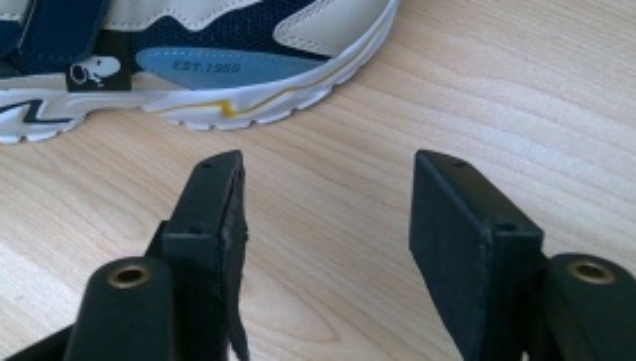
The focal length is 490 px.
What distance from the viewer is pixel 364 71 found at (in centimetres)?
21.7

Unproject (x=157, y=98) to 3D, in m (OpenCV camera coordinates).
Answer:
(-0.064, -0.033, 0.192)

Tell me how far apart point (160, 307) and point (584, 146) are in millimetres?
191

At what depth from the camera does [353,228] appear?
0.20 m

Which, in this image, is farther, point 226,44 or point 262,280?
point 262,280

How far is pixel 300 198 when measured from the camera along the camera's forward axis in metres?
0.21

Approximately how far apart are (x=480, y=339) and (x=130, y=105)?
0.17 metres

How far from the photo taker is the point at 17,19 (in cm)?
14.5

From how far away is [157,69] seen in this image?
17.5cm

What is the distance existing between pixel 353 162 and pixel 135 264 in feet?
0.47

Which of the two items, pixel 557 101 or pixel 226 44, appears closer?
pixel 226 44

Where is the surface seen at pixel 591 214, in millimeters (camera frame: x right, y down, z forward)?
(105, 13, 197)

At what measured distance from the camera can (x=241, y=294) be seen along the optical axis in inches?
7.82

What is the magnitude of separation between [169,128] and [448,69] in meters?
0.13

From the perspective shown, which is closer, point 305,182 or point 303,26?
point 303,26

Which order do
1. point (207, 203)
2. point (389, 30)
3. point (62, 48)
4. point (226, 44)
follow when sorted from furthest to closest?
1. point (389, 30)
2. point (226, 44)
3. point (62, 48)
4. point (207, 203)

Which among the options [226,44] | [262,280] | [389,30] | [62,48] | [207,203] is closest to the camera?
[207,203]

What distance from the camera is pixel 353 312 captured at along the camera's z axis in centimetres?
19.4

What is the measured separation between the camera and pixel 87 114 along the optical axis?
0.22m

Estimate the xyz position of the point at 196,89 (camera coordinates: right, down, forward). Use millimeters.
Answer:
(-47, -35, 187)

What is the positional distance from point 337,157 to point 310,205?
2.3 cm

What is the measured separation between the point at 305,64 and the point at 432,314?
0.351 feet

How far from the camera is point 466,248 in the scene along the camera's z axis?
8.1 centimetres
